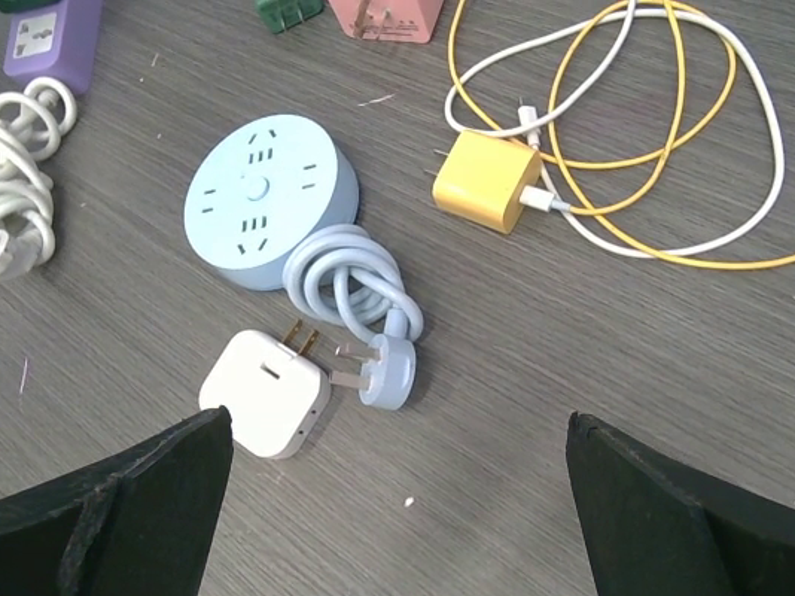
If y coordinates were measured upward from the bottom edge of the photo, which of the yellow plug or the purple power strip would have the larger y?
Answer:
the purple power strip
If the image is turned a quarter turn clockwise, does the purple power strip end up lower or higher than the yellow plug?
Answer:
higher
If this photo were printed on thin paper and viewed from the printed side, on which side would the purple power strip be: left or right?
Answer:
left
If the gripper moves left in the camera's view, relative to the yellow plug is it heading away from it or toward it?
Answer:
away from it
